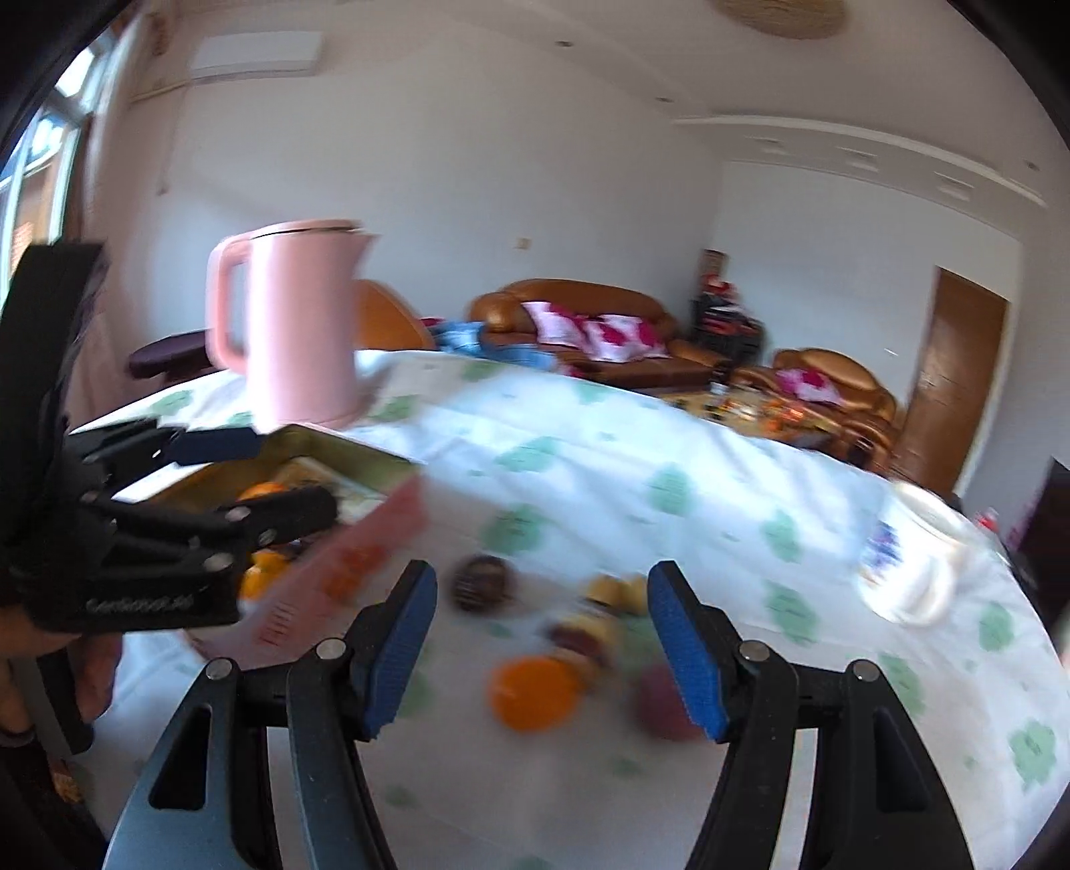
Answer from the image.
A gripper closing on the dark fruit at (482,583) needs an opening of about 3.8 centimetres.
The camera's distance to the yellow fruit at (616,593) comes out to 23.3 centimetres.
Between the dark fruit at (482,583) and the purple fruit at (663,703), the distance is 11.8 centimetres.
